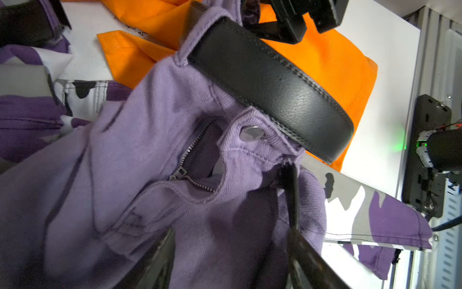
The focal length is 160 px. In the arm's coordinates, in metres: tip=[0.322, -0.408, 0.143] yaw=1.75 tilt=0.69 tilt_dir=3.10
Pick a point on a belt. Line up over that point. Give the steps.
Belt: pixel (270, 82)
Going straight down, the gripper lands at: (213, 201)
Gap right in the image: about 0.014 m
Gap up in the image: about 0.074 m
Image right, in the arm's axes = (cos(yaw), sin(yaw)) = (cos(1.75), sin(1.75)) = (-0.178, 0.984)
Image up, in the arm's axes = (-sin(yaw), cos(yaw)) = (-0.984, -0.178)
Move = gap right * image right + gap up * image up = 0.014 * (-0.178, 0.984) + 0.074 * (-0.984, -0.178) = (-0.075, 0.001) m
New position = tip + move = (0.322, -0.408) + (-0.075, 0.001) = (0.247, -0.407) m
Length of the move = sqrt((-0.075)^2 + 0.001^2) = 0.075 m
Lined up before moving (within 0.02 m)? 0.075 >= 0.02, so no
